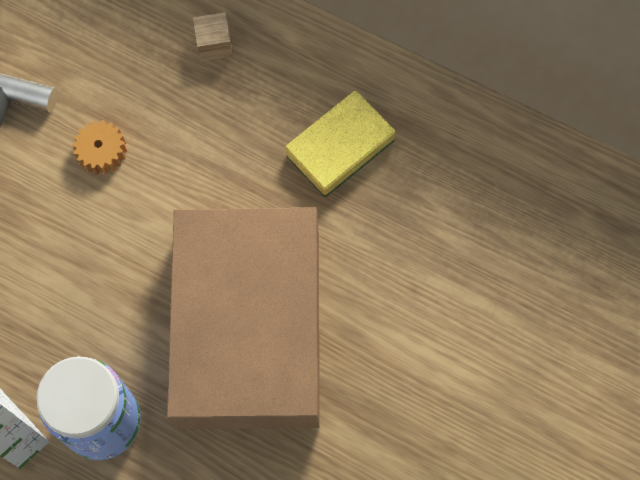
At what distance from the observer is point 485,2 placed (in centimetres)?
148.6

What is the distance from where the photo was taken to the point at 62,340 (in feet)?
4.34

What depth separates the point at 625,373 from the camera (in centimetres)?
129.2

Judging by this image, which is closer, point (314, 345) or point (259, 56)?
point (314, 345)

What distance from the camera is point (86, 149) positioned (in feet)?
4.48

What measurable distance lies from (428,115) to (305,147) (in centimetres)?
13.7

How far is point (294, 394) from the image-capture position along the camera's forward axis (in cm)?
123.6

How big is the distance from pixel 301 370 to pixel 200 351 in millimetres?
97

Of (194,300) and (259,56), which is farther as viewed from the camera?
(259,56)

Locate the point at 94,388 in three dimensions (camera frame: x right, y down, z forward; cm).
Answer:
(-20.1, 13.2, 118.3)

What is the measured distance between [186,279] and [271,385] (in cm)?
13.3

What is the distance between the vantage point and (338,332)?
4.314 feet

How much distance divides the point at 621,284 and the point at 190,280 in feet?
1.40

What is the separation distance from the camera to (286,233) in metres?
1.29

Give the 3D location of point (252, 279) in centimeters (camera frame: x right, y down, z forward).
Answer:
(-6.5, 3.8, 127.3)

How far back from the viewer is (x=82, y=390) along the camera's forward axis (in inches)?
46.58

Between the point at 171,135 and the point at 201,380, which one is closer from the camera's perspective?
the point at 201,380

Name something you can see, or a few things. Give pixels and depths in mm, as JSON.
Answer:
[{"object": "jar", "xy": [88, 408], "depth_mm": 1178}, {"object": "block", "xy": [213, 36], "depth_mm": 1386}]
